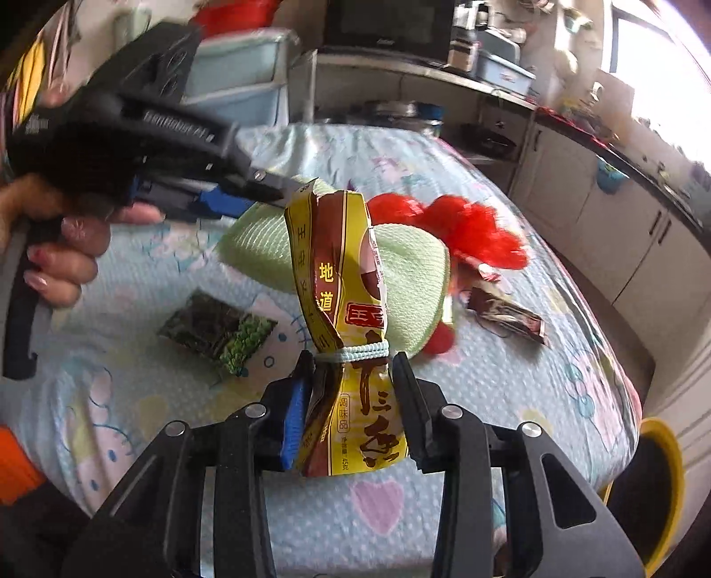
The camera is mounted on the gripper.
20 centimeters — is the yellow-brown packet at 346,311 closer than that to the camera? Yes or no? If something is missing from the image, reply "not visible".
yes
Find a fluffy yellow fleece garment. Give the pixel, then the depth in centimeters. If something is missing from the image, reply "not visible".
not visible
